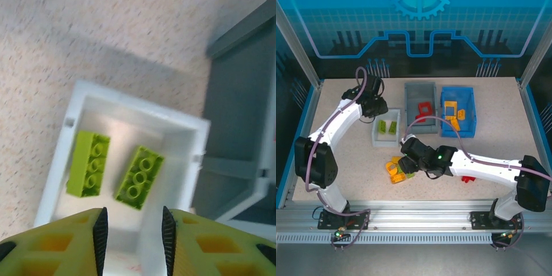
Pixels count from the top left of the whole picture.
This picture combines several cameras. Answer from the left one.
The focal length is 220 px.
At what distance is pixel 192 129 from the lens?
19.9 centimetres

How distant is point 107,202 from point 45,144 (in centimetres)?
9.4

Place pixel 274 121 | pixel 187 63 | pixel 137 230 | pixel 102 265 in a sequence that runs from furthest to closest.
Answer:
pixel 187 63 > pixel 137 230 > pixel 274 121 > pixel 102 265

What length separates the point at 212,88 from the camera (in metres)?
0.274

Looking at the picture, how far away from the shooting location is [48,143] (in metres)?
0.238

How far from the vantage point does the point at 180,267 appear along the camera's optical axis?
0.063 metres

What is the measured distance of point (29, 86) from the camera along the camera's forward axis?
0.235 meters

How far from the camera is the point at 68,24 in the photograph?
246mm

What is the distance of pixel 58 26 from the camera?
0.243 metres

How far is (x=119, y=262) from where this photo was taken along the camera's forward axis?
23.9 centimetres

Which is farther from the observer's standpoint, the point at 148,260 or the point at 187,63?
the point at 187,63

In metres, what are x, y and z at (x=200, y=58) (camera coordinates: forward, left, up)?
(0.287, -0.080, 0.102)

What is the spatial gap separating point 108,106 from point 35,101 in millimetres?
93

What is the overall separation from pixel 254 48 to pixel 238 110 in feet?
0.197

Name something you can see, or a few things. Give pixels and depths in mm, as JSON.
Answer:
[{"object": "white bin", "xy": [144, 112], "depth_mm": 188}]

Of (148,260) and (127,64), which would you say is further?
(127,64)

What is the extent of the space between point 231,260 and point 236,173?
14.3cm

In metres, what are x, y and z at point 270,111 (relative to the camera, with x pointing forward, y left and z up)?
(0.171, -0.100, 0.020)
